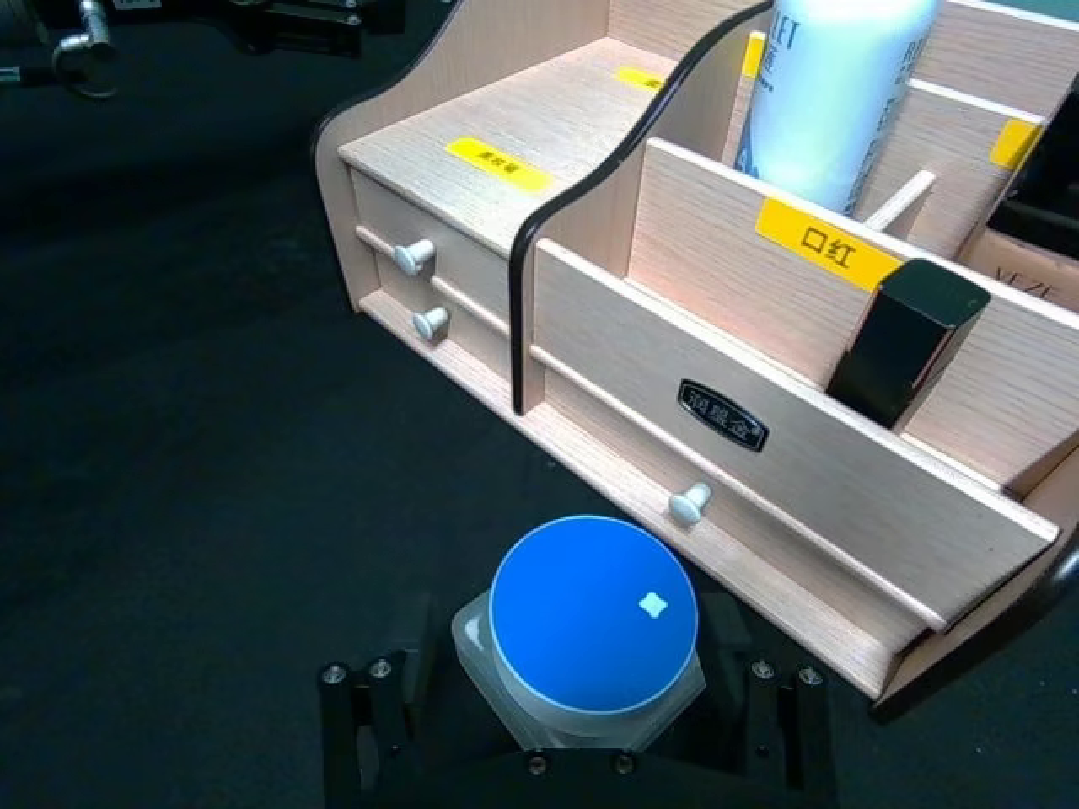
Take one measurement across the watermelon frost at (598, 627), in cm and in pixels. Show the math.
Actual span ~ 6.8 cm
Endpoints: (503, 724), (672, 554)
Span in the image = sqrt((672 - 503)**2 + (724 - 554)**2) = 240 px
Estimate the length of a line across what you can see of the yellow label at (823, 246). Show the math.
Actual span ~ 1.2 cm
Endpoints: (816, 264), (833, 227)
Span in the image = sqrt((833 - 816)**2 + (264 - 227)**2) = 41 px
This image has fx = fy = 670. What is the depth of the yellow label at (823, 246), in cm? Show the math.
Distance from the camera = focal length * actual span / span in the image = 670 * 1.2 / 41 = 19.6 cm
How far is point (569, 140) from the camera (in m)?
0.276
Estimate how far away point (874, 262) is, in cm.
19.6
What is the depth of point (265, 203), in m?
0.390
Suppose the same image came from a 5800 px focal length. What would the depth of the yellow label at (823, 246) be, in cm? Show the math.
Distance from the camera = focal length * actual span / span in the image = 5800 * 1.2 / 41 = 169.8 cm
